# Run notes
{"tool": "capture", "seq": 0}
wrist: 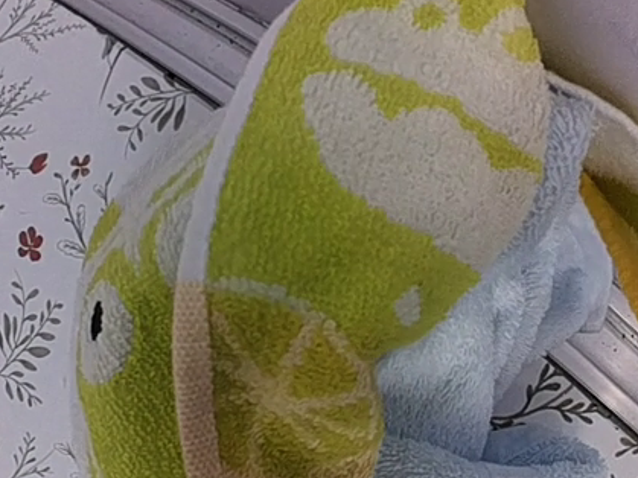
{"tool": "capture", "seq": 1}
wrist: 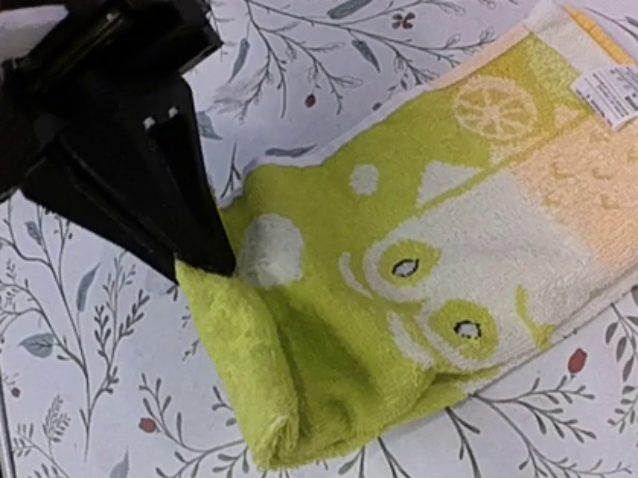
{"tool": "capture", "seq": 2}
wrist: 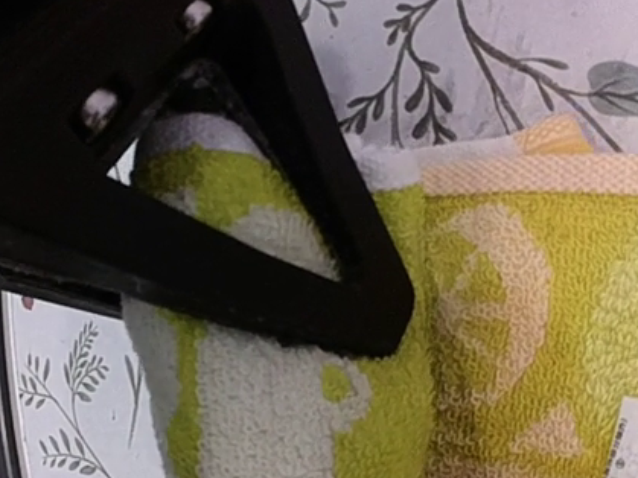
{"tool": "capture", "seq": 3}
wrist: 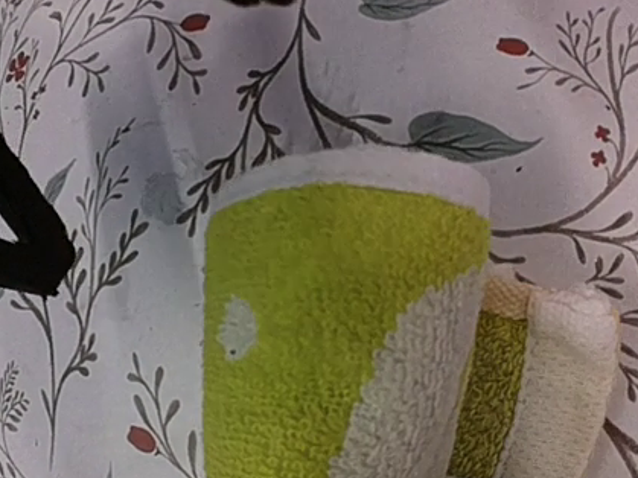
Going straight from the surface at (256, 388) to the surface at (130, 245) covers 3.7 inches.
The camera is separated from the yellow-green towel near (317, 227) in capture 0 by 3.5 inches.
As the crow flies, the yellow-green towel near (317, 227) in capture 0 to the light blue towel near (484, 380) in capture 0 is 3.4 inches.
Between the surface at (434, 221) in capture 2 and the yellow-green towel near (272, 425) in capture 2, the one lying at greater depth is the surface at (434, 221) in capture 2.
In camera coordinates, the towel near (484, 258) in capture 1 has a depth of 7.1 inches.
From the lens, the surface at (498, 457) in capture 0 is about 6.4 inches away.
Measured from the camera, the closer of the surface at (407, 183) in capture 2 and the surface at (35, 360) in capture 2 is the surface at (407, 183) in capture 2.
